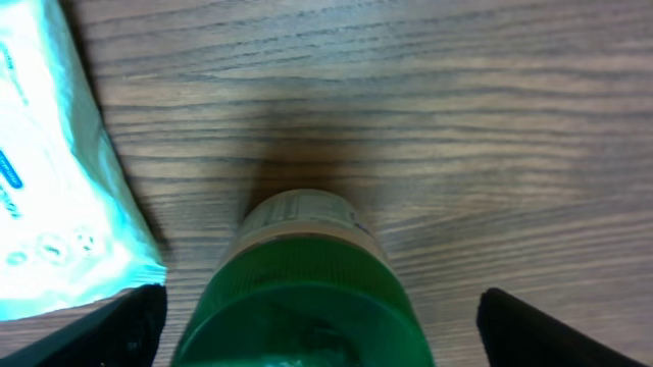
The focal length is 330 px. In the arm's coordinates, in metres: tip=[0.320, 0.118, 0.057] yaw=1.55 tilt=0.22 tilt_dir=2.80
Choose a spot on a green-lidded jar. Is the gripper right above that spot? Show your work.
Green-lidded jar: pixel (304, 305)
Spot straight below the gripper: (314, 225)
Offset right in the picture ≈ -0.005 m
Offset up in the picture ≈ 0.014 m, ignoring height (the point only appears below the landing spot because of the viewpoint)
Picture right, in the arm's axes = (cos(yaw), sin(yaw)) = (cos(1.55), sin(1.55)) = (0.021, 1.000)
Picture up, in the arm's axes = (-sin(yaw), cos(yaw)) = (-1.000, 0.021)
Move = offset right · picture right + offset up · picture up = -0.005 · (0.021, 1.000) + 0.014 · (-1.000, 0.021) = (-0.014, -0.005) m
Target = tip + move = (0.320, 0.118) + (-0.014, -0.005) = (0.306, 0.113) m
Length of the move = √((-0.014)² + (-0.005)²) = 0.015 m
Lined up (within 0.02 m)? 0.015 < 0.02, so yes
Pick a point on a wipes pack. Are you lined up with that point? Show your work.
Wipes pack: pixel (78, 249)
Spot straight below the gripper: (314, 225)
Offset right in the picture ≈ -0.098 m
Offset up in the picture ≈ -0.003 m
Picture right, in the arm's axes = (cos(yaw), sin(yaw)) = (cos(1.55), sin(1.55)) = (0.021, 1.000)
Picture up, in the arm's axes = (-sin(yaw), cos(yaw)) = (-1.000, 0.021)
Move = offset right · picture right + offset up · picture up = -0.098 · (0.021, 1.000) + (-0.003) · (-1.000, 0.021) = (0.001, -0.098) m
Target = tip + move = (0.320, 0.118) + (0.001, -0.098) = (0.321, 0.020) m
Length of the move = √(0.001² + (-0.098)²) = 0.098 m
Lined up (within 0.02 m)? 0.098 ≥ 0.02, so no
